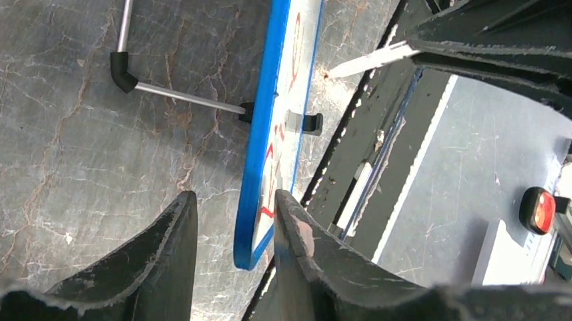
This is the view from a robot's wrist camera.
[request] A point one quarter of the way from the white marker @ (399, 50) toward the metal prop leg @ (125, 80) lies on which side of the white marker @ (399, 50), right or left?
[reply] Left
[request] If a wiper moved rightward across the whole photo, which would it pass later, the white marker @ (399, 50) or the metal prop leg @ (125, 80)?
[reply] The white marker
